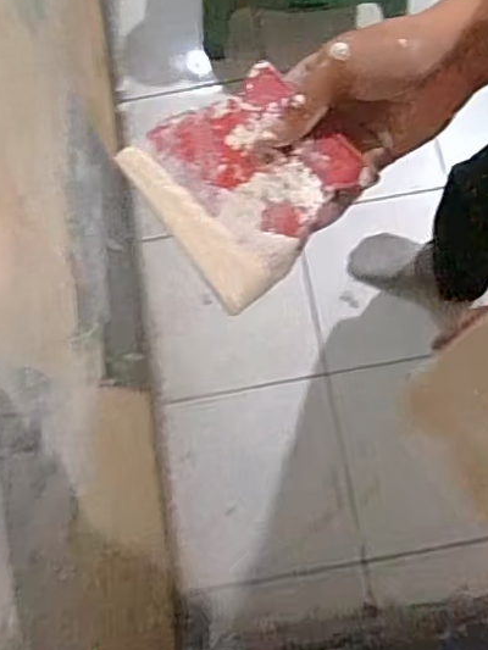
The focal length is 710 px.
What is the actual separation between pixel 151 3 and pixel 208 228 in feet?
3.925

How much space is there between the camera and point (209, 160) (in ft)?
1.287

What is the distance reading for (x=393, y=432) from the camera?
1263mm

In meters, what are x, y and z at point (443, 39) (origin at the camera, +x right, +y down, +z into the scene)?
(0.106, -0.151, 0.352)

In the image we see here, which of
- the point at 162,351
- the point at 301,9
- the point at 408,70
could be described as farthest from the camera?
the point at 162,351

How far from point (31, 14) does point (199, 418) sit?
0.724 metres

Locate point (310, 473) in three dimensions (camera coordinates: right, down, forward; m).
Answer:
(0.111, 0.234, 1.264)

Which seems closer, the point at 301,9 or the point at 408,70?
the point at 408,70

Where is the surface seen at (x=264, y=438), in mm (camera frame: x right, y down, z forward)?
(34, 179, 1272)

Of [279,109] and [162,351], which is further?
[162,351]

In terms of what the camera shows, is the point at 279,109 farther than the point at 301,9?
No

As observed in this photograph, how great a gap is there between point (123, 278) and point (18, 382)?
60.6 centimetres

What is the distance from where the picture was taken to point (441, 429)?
491 mm

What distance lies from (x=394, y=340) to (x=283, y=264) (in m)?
0.926

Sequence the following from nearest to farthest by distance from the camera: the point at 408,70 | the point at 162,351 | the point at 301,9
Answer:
the point at 408,70
the point at 301,9
the point at 162,351

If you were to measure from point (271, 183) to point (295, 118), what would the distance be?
0.038 m

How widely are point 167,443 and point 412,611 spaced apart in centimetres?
45.4

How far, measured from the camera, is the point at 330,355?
1278mm

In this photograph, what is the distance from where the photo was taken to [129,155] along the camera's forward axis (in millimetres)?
407

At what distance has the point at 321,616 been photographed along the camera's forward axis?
48.17 inches

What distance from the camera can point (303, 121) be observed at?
0.369m

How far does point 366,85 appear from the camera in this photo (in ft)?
1.184

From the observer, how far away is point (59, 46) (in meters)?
0.963
